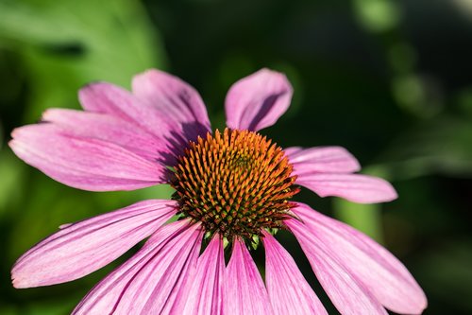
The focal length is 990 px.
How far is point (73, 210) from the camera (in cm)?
32.9
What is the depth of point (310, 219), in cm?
25.4
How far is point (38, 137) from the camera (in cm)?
23.8
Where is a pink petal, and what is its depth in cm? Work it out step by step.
Location: (89, 245)
Endpoints: (13, 279), (174, 205)
Size in pixels = √((174 − 13)² + (279 − 205)²) = 177 px
True size ≈ 3.9 cm
Depth = focal length × true size / size in pixels = 990 × 3.9 / 177 = 21.8 cm
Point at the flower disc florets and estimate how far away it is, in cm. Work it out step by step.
Location: (234, 183)
Endpoints: (175, 172), (295, 193)
Size in pixels = √((295 − 175)² + (193 − 172)²) = 122 px
True size ≈ 3.1 cm
Depth = focal length × true size / size in pixels = 990 × 3.1 / 122 = 25.2 cm
